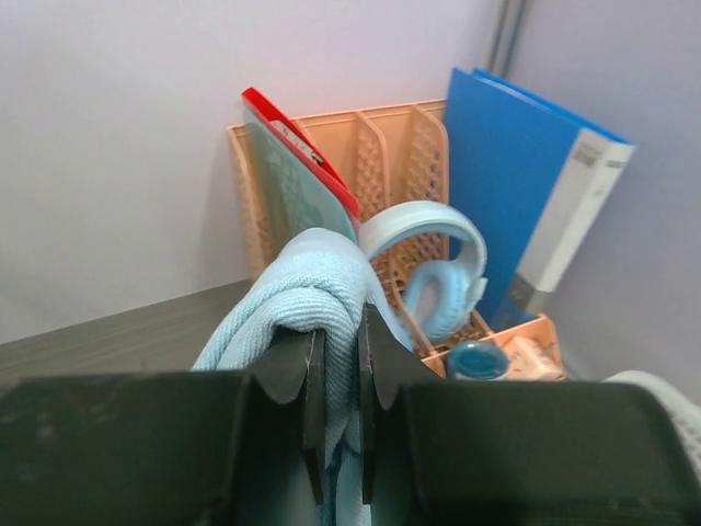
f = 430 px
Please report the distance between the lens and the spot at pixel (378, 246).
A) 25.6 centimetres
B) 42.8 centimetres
B)
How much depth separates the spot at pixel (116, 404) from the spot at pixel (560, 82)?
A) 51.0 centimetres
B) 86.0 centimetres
A)
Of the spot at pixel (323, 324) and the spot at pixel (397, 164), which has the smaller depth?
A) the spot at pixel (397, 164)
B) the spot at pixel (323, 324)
B)
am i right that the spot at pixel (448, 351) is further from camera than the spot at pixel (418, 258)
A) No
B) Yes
A)
